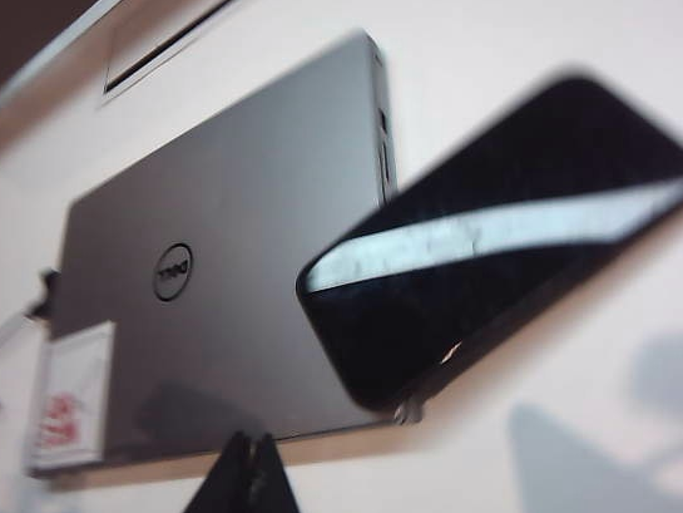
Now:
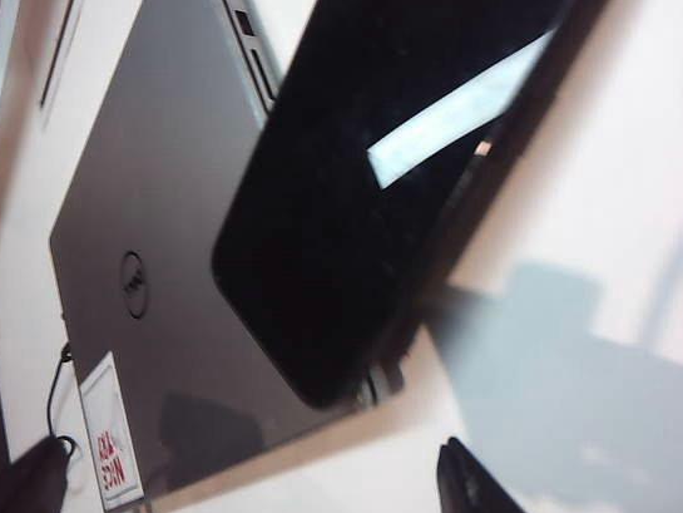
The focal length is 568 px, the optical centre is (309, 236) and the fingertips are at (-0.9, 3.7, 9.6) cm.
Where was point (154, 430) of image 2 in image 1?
[137, 405]
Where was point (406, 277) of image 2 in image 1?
[477, 333]
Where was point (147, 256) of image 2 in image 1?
[201, 253]
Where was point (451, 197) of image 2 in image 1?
[534, 290]
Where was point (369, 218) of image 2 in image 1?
[460, 287]
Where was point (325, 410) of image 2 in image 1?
[369, 411]
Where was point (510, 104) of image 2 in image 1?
[597, 244]
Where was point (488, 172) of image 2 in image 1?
[560, 284]
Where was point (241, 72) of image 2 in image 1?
[374, 155]
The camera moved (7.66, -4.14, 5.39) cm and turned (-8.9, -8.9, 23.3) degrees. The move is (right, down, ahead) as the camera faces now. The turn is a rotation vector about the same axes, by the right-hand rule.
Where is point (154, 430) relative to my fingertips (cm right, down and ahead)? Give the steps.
In image 1: (137, 405)
Lens distortion: small
Corrected for the turn = (137, 405) rotated by (8.9, 8.9, -23.3) degrees = (290, 345)
Parallax in x = 290 - 154 = 136 px
Pixels from centre = 290 - 309 = -19 px
Depth = (focal length · move right - pixels from centre · move ahead) / parallax = (568 · 7.66 - (-19) · 5.39) / 136 = (4350.88 - (-102.41)) / 136 = 4453.29 / 136 = 32.7 cm
Right of the camera = (x - centre x) · depth / focal length = (154 - 309) · 32.7 / 568 = -8.9 cm
Down from the camera = (y - centre y) · depth / focal length = (430 - 236) · 32.7 / 568 = 11.2 cm
Offset = (right, down, depth) - fingertips = (-8.9, 11.2, 32.7) - (-0.9, 3.7, 9.6) = (-8.0, 7.5, 23.1) cm
Between the fingers? no
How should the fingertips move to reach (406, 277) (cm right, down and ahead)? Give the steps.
In image 1: (477, 333)
Lens distortion: small
Corrected for the turn = (477, 333) rotated by (8.9, 8.9, -23.3) degrees = (584, 153)
Parallax in x = 584 - 406 = 178 px
Pixels from centre = 584 - 309 = 275 px
Depth = (focal length · move right - pixels from centre · move ahead) / parallax = (568 · 7.66 - 275 · 5.39) / 178 = (4350.88 - 1482.25) / 178 = 2868.63 / 178 = 16.1 cm
Right of the camera = (x - centre x) · depth / focal length = (406 - 309) · 16.1 / 568 = 2.7 cm
Down from the camera = (y - centre y) · depth / focal length = (277 - 236) · 16.1 / 568 = 1.2 cm
Offset = (right, down, depth) - fingertips = (2.7, 1.2, 16.1) - (-0.9, 3.7, 9.6) = (3.6, -2.5, 6.5) cm
Between the fingers? no
